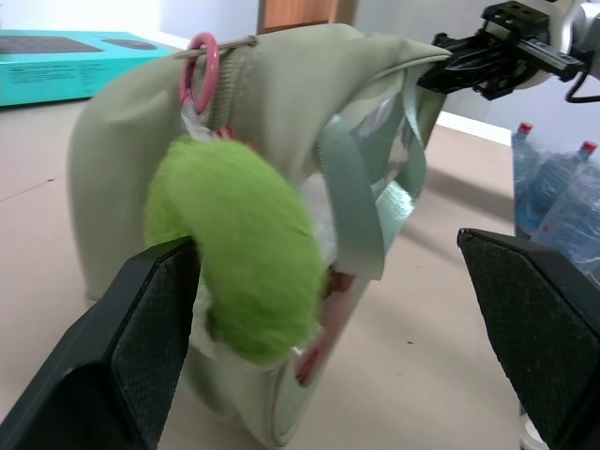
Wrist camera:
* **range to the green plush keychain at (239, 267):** 3.1 inches
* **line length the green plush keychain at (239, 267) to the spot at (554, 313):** 2.3 inches
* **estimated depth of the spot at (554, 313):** 2.5 inches
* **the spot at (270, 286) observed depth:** 3.1 inches
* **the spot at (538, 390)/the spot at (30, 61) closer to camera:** the spot at (538, 390)
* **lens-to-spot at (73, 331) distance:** 2.4 inches
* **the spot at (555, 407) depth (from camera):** 2.6 inches
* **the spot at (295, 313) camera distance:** 3.1 inches
